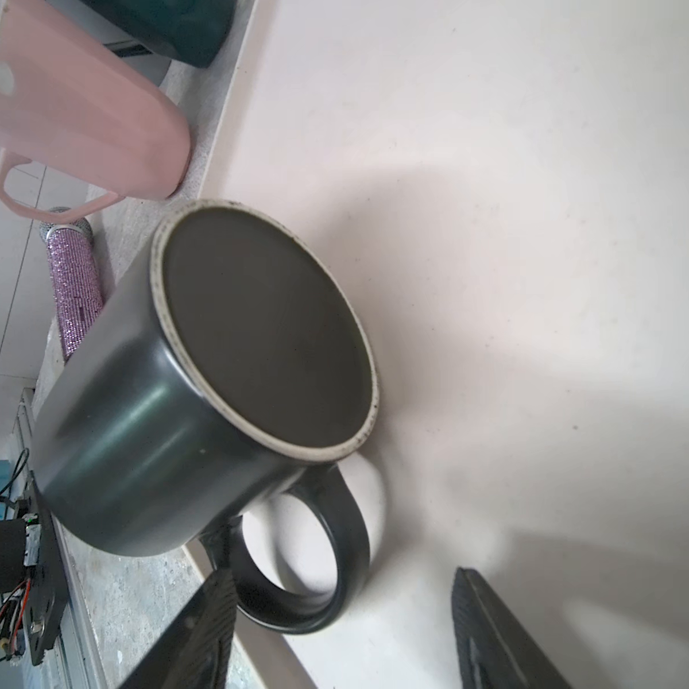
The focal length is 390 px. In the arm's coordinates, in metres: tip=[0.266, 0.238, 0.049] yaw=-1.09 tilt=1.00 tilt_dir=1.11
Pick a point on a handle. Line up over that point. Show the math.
Handle: at (293, 613)
Going straight down, the gripper lands at: (408, 572)
Gap right in the image ~ -0.036 m
Gap up in the image ~ -0.014 m
Image right, in the arm's axes = (cos(yaw), sin(yaw)) = (cos(-1.09), sin(-1.09)) = (0.462, -0.887)
Image up, in the arm's axes = (-sin(yaw), cos(yaw)) = (0.887, 0.462)
Move = gap right * image right + gap up * image up = -0.036 * (0.462, -0.887) + (-0.014) * (0.887, 0.462) = (-0.029, 0.025) m
New position = tip + move = (0.266, 0.238) + (-0.029, 0.025) = (0.237, 0.263) m
Distance to move = sqrt((-0.029)**2 + 0.025**2) = 0.038 m
Lined up before moving (within 0.02 m)? 0.038 >= 0.02, so no
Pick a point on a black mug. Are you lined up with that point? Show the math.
Black mug: at (213, 398)
Going straight down, the gripper lands at: (408, 572)
Gap right in the image ~ -0.001 m
Gap up in the image ~ 0.040 m
Image right, in the arm's axes = (cos(yaw), sin(yaw)) = (cos(-1.09), sin(-1.09)) = (0.462, -0.887)
Image up, in the arm's axes = (-sin(yaw), cos(yaw)) = (0.887, 0.462)
Move = gap right * image right + gap up * image up = -0.001 * (0.462, -0.887) + 0.040 * (0.887, 0.462) = (0.035, 0.019) m
New position = tip + move = (0.266, 0.238) + (0.035, 0.019) = (0.301, 0.257) m
Distance to move = sqrt(0.035**2 + 0.019**2) = 0.040 m
Lined up (within 0.02 m)? 0.040 >= 0.02, so no
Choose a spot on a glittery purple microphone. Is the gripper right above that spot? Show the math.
Glittery purple microphone: at (79, 302)
Going straight down, the gripper lands at: (408, 572)
Gap right in the image ~ -0.317 m
Gap up in the image ~ 0.178 m
Image right, in the arm's axes = (cos(yaw), sin(yaw)) = (cos(-1.09), sin(-1.09)) = (0.462, -0.887)
Image up, in the arm's axes = (-sin(yaw), cos(yaw)) = (0.887, 0.462)
Move = gap right * image right + gap up * image up = -0.317 * (0.462, -0.887) + 0.178 * (0.887, 0.462) = (0.011, 0.363) m
New position = tip + move = (0.266, 0.238) + (0.011, 0.363) = (0.277, 0.601) m
Distance to move = sqrt(0.011**2 + 0.363**2) = 0.363 m
Lined up (within 0.02 m)? 0.363 >= 0.02, so no
